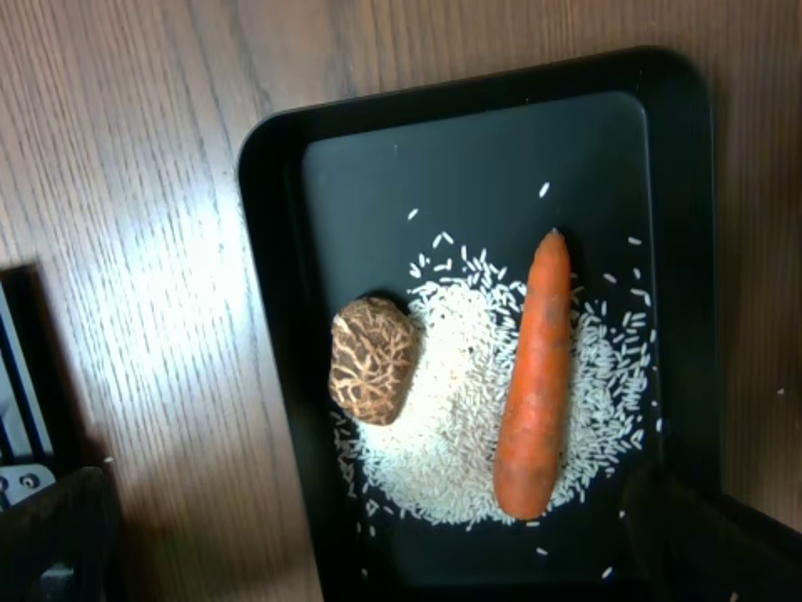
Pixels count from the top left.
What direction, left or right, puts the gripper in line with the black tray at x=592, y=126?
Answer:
Right.
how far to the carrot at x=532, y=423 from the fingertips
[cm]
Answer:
Roughly 17.2cm.
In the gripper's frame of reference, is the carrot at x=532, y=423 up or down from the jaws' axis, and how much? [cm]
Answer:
Down 8.7cm.
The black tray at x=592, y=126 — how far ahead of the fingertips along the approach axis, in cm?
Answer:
Roughly 17.7cm.
